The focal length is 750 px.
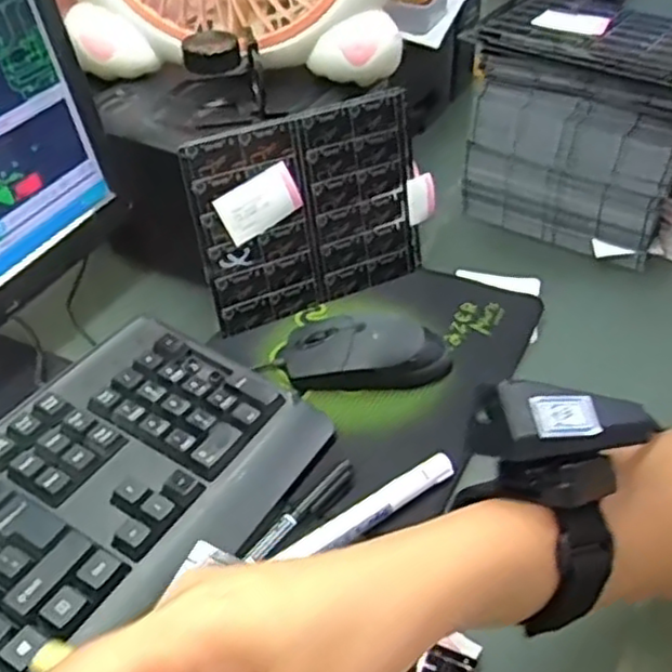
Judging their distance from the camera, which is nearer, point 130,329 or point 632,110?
point 130,329

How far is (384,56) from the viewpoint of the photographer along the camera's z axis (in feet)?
1.879

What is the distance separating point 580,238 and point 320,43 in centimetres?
26.9

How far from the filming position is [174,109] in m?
0.558

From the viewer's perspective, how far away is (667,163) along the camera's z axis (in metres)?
0.571

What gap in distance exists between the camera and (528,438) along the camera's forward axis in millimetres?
270

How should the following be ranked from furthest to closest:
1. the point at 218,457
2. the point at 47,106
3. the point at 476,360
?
the point at 476,360 → the point at 47,106 → the point at 218,457

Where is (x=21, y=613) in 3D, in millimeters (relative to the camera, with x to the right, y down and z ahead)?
(-152, 134, 367)

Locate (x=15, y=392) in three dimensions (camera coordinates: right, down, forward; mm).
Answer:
(-213, 38, 510)

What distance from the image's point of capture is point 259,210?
0.531 metres

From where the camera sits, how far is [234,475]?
0.443 metres

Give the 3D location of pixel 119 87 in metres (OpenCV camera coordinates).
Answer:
(-0.164, -0.189, 0.586)

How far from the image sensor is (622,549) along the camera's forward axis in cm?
31.8

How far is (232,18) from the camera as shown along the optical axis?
22.12 inches

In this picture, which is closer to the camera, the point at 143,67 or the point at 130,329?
the point at 130,329

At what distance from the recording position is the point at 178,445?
442mm

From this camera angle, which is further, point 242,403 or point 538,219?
point 538,219

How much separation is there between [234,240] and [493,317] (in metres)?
0.202

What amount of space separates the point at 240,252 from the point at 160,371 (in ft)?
0.359

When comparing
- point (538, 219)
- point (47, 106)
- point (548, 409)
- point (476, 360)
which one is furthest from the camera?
point (538, 219)

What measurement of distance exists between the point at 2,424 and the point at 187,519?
0.125 m

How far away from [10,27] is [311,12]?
0.206 meters

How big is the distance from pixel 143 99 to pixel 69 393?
0.780 feet
